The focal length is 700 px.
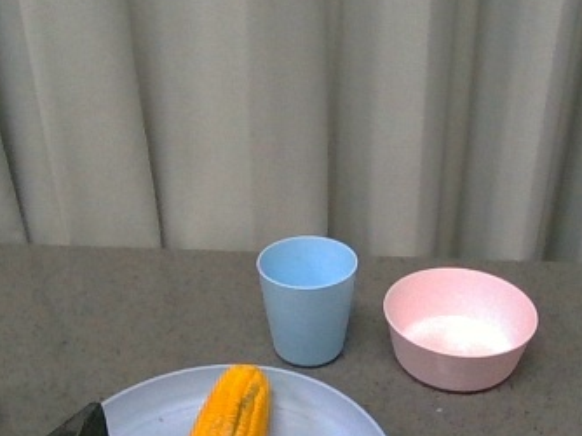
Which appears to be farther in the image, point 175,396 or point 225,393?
point 175,396

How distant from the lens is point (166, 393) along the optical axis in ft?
1.629

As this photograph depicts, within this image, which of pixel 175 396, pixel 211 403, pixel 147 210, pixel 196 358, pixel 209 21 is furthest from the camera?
pixel 147 210

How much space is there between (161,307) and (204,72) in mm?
217

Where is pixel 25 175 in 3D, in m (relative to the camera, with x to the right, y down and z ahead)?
(-0.269, -0.042, 0.721)

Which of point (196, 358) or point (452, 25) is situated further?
point (452, 25)

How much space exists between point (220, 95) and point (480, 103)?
249 mm

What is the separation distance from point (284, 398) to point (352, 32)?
337mm

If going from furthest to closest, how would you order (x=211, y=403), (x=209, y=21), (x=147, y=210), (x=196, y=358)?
(x=147, y=210)
(x=209, y=21)
(x=196, y=358)
(x=211, y=403)

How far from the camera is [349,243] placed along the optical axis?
2.418 feet

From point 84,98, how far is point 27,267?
185mm

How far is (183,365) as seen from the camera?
55.8 cm

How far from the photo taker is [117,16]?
2.040 feet

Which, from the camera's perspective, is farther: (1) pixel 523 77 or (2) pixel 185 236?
(2) pixel 185 236

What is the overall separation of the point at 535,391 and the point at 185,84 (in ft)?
1.330

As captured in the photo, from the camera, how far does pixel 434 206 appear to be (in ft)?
2.315

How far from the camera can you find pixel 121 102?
0.656 meters

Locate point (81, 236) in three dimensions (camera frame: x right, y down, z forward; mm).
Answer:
(-218, 20, 734)

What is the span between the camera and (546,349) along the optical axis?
56.5cm

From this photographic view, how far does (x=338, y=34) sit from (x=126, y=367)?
0.348 m

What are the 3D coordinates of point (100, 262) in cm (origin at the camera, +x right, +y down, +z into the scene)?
(-19.3, 4.6, 71.3)

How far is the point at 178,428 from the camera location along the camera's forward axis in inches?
19.01

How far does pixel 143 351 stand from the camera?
0.576 meters
